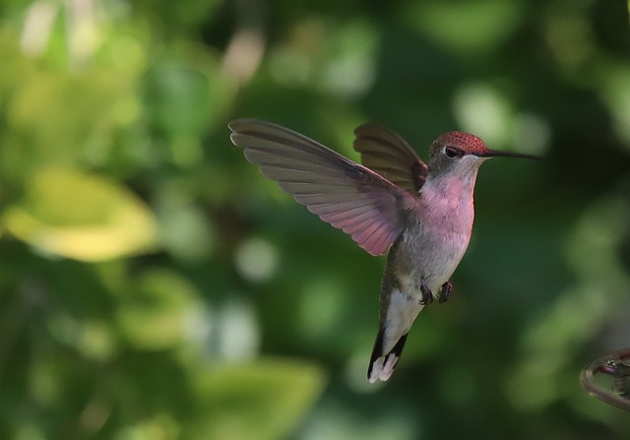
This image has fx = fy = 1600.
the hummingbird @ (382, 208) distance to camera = 38 centimeters
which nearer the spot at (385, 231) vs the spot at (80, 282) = The spot at (385, 231)
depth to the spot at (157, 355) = 53 centimeters
